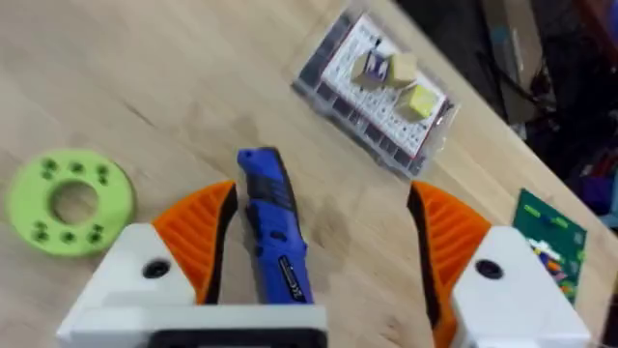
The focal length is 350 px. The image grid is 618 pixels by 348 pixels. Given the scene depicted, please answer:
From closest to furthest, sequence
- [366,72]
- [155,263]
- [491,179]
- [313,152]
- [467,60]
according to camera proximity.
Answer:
[155,263] < [366,72] < [313,152] < [491,179] < [467,60]

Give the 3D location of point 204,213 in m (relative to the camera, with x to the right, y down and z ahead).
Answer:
(-0.048, 0.020, 0.156)

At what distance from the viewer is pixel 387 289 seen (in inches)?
17.00

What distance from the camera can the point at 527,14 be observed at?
175.4cm

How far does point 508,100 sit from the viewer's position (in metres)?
1.674

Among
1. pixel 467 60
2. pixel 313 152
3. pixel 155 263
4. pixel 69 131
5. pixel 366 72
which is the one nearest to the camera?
pixel 155 263

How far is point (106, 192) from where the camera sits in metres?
0.306

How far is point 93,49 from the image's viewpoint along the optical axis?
32.4 cm

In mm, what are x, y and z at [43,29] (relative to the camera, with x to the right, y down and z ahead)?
(-236, -122, 309)

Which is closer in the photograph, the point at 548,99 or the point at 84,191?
the point at 84,191

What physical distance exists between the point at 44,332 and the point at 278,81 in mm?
318

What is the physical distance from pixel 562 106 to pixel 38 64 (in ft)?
7.130

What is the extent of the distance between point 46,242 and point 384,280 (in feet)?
1.133

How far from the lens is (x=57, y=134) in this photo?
31.1 cm

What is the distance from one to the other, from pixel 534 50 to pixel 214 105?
1.904 m

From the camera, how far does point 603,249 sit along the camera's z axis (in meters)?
0.597

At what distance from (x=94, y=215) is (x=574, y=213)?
677 millimetres

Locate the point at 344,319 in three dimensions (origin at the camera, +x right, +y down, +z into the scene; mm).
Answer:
(36, 173, 406)

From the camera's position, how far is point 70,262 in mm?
310

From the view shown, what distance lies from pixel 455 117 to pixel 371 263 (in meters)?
0.239

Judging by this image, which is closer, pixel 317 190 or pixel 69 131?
pixel 69 131

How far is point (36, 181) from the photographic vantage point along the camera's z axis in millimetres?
287

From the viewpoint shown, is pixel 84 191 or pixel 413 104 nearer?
pixel 84 191
